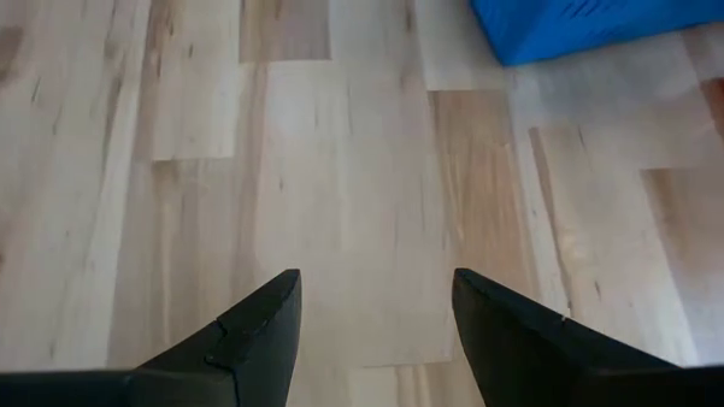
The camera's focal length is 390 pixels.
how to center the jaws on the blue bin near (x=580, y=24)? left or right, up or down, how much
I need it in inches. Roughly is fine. 4 to the right and 3 up
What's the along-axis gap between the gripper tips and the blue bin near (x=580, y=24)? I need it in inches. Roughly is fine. 3
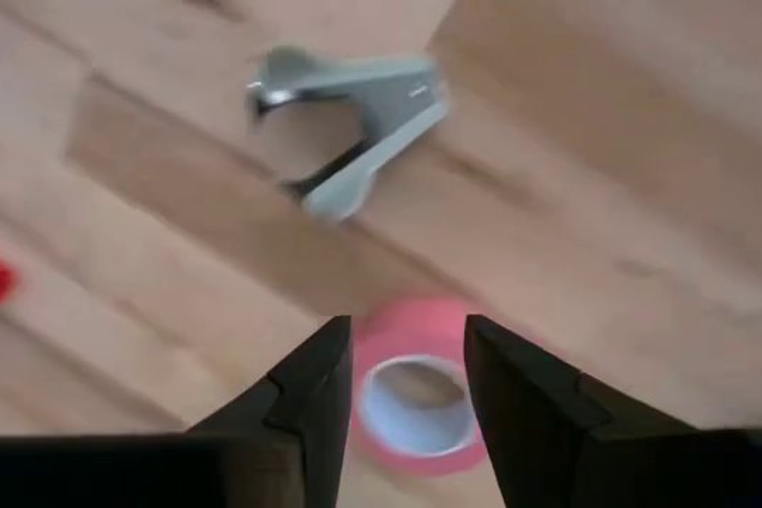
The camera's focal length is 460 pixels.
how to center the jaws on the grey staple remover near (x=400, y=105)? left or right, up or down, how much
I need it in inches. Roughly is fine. 0 to the left and 2 up
